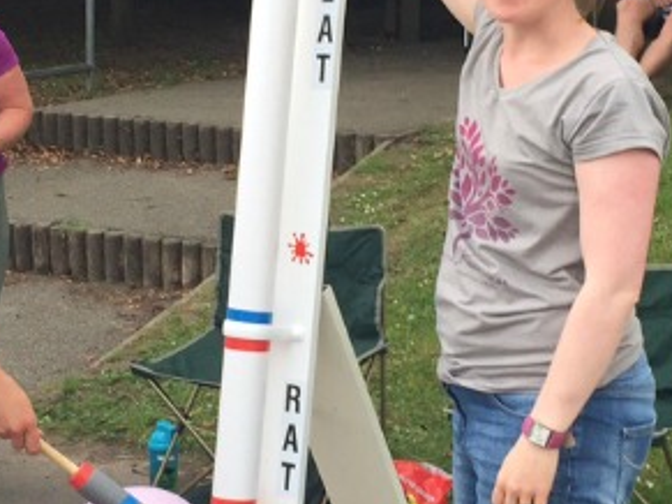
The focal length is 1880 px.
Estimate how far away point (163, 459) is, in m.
5.617
